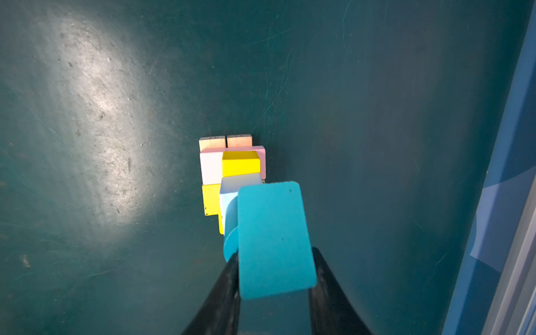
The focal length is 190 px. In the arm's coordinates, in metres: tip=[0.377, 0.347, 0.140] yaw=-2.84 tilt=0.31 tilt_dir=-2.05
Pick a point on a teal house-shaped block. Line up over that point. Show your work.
Teal house-shaped block: pixel (272, 237)
Spot straight below the gripper: (244, 173)
Gap right in the picture ≈ 0.000 m
Gap up in the picture ≈ 0.022 m (measured in the arm's xy plane; from this camera angle, the point appears below the landing spot)
Picture right, in the arm's axes = (cos(yaw), sin(yaw)) = (cos(-2.84), sin(-2.84)) = (-0.955, -0.297)
Picture up, in the arm's axes = (-sin(yaw), cos(yaw)) = (0.297, -0.955)
Move = gap right * picture right + gap up * picture up = 0.000 * (-0.955, -0.297) + 0.022 * (0.297, -0.955) = (0.007, -0.021) m
New position = tip + move = (0.377, 0.347) + (0.007, -0.021) = (0.384, 0.326) m
Distance to move = sqrt(0.007^2 + (-0.021)^2) = 0.022 m
Lined up before moving (within 0.02 m)? 0.022 >= 0.02, so no
